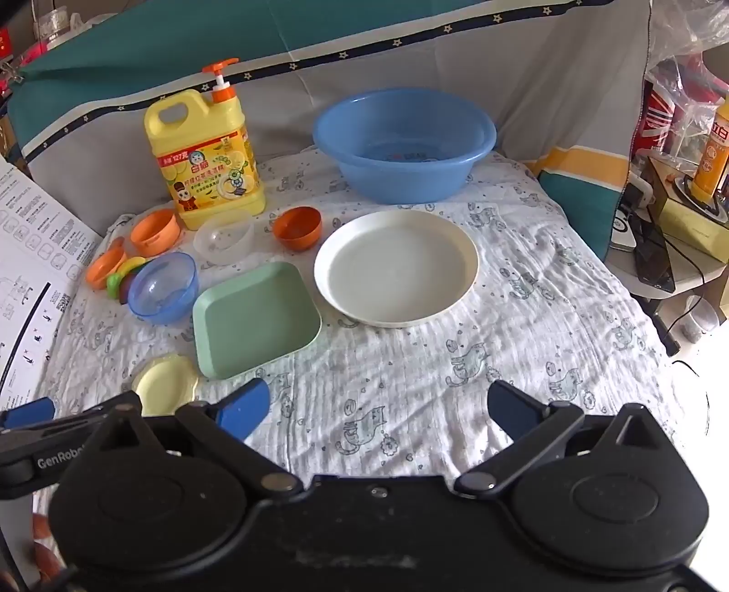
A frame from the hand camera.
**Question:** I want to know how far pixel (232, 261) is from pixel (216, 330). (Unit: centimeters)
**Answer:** About 10.8 cm apart.

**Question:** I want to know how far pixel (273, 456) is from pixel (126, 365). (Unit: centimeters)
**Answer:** About 23.8 cm apart.

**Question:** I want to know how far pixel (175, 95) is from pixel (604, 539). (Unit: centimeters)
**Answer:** About 54.8 cm apart.

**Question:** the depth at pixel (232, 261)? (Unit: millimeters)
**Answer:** The camera is 422 mm from pixel (232, 261).

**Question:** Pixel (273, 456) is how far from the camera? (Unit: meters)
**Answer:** I'd say 0.263 m.

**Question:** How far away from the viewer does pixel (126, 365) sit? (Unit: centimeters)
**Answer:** Around 33.1 cm.

